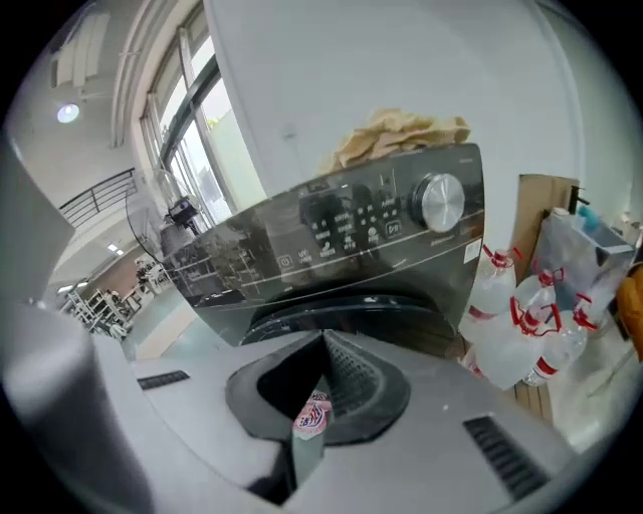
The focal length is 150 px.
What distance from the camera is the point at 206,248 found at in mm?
198

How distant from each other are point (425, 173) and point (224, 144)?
2.16 m

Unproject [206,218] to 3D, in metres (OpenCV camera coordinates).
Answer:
(-1.980, -0.617, 2.147)

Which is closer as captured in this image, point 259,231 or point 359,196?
point 359,196

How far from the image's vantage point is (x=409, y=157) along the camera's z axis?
0.14 m

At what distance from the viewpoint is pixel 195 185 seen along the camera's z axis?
190.1cm

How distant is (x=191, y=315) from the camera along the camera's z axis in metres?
1.60

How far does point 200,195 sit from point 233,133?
4.312ft

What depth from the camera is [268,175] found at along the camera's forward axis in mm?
1058

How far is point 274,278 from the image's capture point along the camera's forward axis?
0.689ft

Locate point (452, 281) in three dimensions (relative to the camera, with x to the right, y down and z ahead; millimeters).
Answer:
(225, 47, 216)

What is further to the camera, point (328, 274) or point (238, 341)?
point (238, 341)

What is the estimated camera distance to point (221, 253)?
0.20 m

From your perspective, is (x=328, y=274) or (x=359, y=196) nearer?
(x=359, y=196)

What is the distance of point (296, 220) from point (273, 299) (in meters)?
0.14

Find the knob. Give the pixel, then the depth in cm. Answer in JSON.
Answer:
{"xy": [442, 200], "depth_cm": 14.1}

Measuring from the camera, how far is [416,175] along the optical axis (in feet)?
0.47

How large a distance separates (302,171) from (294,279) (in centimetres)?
96.9
